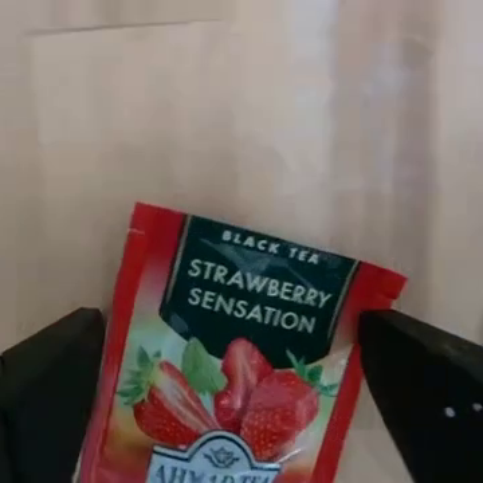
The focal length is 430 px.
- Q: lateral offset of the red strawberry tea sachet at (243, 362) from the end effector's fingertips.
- right: 0.2 cm
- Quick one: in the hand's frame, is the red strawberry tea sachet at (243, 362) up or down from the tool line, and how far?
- down: 0.7 cm
